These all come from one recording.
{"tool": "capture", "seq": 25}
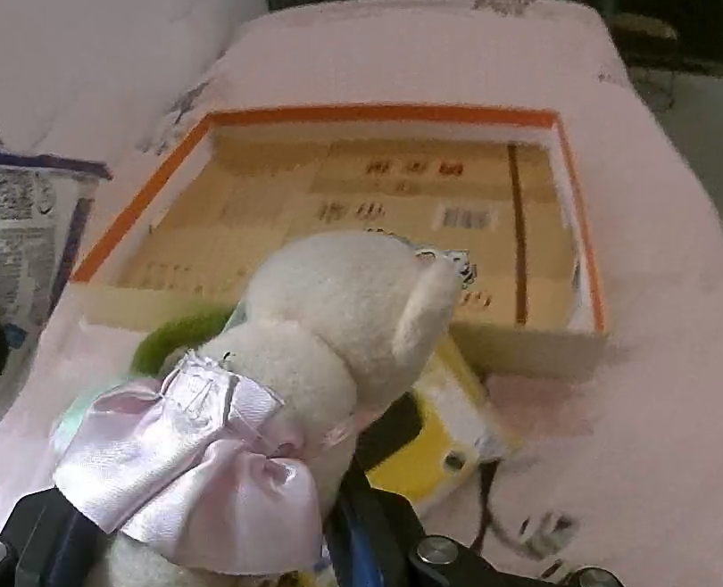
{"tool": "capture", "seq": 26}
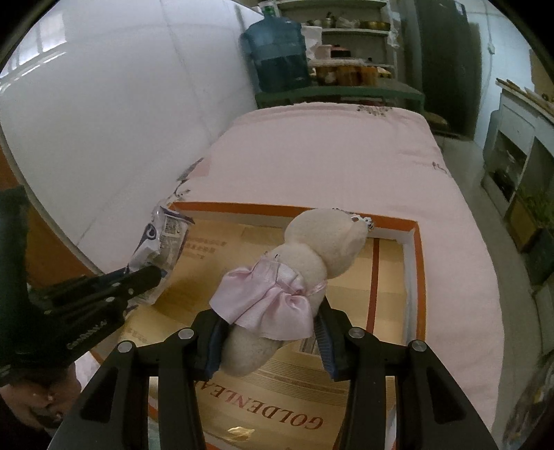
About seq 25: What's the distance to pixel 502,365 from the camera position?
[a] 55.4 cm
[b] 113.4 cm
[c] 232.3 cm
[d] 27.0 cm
[d]
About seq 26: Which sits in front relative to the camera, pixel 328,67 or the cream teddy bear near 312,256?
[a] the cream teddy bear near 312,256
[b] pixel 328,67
[a]
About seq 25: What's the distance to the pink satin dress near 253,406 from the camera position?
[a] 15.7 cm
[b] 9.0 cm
[b]
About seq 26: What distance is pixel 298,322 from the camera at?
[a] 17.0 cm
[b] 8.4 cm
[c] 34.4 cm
[b]
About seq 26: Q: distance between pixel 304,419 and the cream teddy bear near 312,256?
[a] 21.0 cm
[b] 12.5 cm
[b]
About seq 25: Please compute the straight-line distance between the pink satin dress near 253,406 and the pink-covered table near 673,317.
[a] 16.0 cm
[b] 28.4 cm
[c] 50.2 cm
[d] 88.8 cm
[b]
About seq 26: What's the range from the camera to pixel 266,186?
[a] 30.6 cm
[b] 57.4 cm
[a]
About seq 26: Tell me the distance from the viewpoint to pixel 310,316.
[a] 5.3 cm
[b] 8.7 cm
[b]
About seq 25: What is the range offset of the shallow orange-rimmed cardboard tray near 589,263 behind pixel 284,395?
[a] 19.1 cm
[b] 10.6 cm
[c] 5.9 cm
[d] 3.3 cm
[a]
